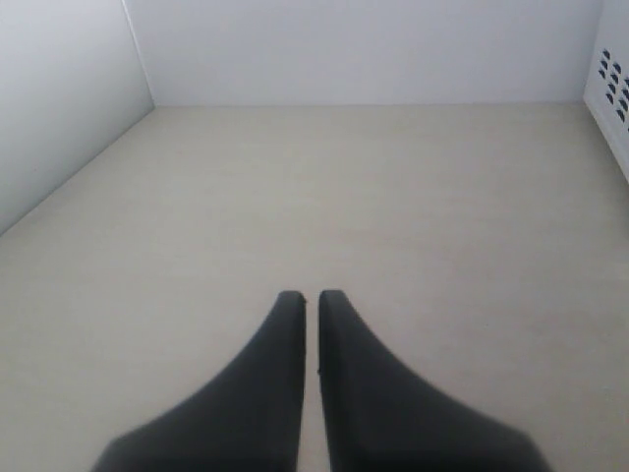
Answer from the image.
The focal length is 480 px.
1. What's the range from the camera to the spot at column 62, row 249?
Somewhere near 48.1 cm.
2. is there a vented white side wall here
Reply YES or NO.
YES.
